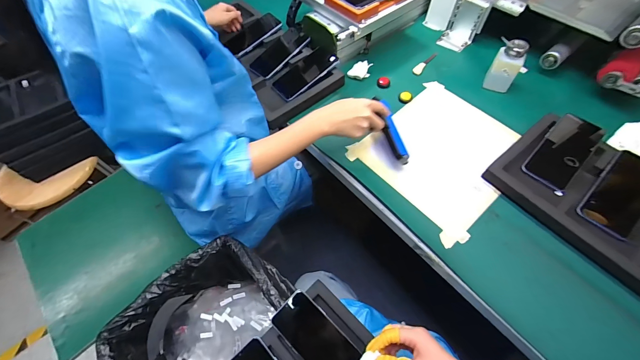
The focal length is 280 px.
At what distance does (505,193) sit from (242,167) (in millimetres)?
467

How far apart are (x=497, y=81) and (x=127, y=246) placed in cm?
100.9

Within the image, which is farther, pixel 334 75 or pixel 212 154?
pixel 334 75

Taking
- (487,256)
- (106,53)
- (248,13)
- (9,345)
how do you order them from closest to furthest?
(106,53) < (487,256) < (248,13) < (9,345)

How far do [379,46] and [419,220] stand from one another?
1.716 ft

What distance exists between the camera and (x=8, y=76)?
89.1 centimetres

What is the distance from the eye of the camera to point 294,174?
70.7cm

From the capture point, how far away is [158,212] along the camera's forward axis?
2.425ft

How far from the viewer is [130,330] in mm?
565

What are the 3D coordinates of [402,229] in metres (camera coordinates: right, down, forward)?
(0.148, 0.089, 0.501)

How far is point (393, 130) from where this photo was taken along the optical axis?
55.2 cm

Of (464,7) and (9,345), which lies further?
(9,345)

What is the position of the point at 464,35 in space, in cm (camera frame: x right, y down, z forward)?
(40.1, -40.0, 77.3)

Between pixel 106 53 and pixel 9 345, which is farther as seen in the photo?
pixel 9 345

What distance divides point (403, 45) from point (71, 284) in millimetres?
1058

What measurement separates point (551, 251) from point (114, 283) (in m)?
0.924

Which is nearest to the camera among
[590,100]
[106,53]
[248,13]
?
[106,53]

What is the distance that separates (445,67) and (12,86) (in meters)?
1.289

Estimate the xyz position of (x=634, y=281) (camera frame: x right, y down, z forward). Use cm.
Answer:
(46.1, 14.9, 40.9)

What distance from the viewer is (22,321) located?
1.123 meters

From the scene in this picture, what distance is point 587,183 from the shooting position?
0.510 metres

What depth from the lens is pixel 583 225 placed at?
17.35 inches

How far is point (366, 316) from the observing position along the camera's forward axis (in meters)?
0.584
